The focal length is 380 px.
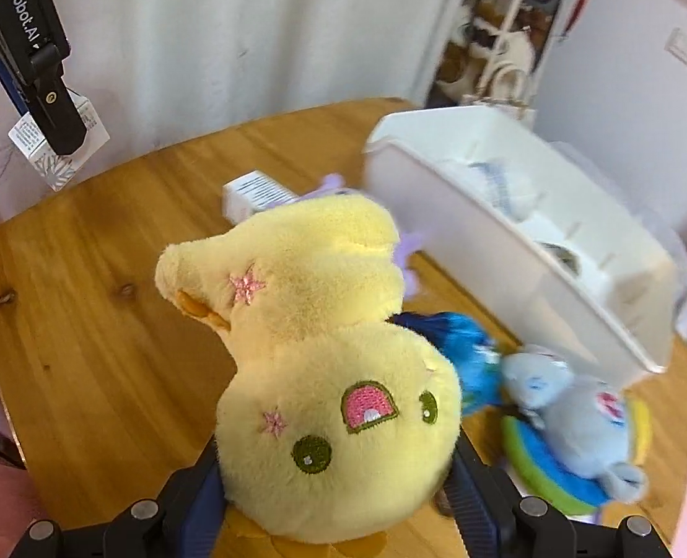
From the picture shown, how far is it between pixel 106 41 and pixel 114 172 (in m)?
0.167

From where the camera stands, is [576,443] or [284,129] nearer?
[576,443]

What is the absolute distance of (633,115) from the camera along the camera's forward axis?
0.740m

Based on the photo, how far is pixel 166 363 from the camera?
0.791ft

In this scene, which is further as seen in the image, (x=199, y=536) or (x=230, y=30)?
(x=230, y=30)

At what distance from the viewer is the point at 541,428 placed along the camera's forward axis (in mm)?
198

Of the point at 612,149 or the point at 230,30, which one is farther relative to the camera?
the point at 612,149

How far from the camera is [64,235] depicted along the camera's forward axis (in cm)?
29.6

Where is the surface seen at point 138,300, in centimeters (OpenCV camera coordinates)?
(-16.0, 1.3, 26.7)

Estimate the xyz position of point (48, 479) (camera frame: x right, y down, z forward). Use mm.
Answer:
(-206, 130, 177)

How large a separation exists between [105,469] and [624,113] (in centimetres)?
122.7

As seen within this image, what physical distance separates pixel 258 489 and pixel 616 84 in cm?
116.4

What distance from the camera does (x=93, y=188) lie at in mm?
341

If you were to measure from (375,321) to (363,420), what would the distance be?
0.028 metres

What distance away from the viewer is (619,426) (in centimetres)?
17.4

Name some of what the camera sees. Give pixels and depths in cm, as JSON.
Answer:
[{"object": "yellow plush toy", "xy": [335, 391], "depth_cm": 8.6}]

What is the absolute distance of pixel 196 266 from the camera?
108mm

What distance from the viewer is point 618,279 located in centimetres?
38.9
